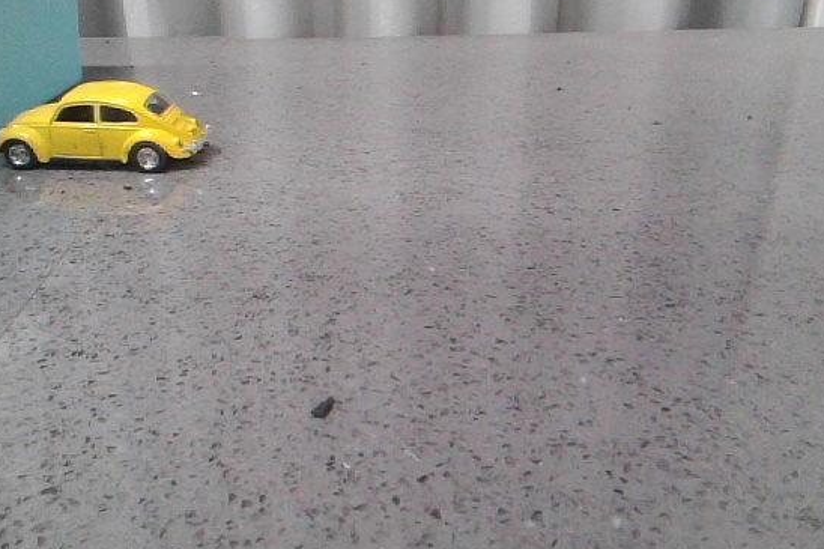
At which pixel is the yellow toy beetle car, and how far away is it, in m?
(133, 122), 0.379 m
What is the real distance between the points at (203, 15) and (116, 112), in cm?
43.1
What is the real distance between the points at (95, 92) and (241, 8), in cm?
38.3
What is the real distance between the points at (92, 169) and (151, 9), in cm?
38.6
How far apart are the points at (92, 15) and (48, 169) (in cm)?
46.9
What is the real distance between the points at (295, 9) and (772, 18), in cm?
45.9
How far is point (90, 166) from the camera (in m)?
0.386
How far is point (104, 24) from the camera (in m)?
0.816
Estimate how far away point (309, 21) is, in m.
0.762
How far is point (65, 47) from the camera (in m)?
0.530
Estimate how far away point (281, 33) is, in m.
0.723
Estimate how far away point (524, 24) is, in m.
0.713
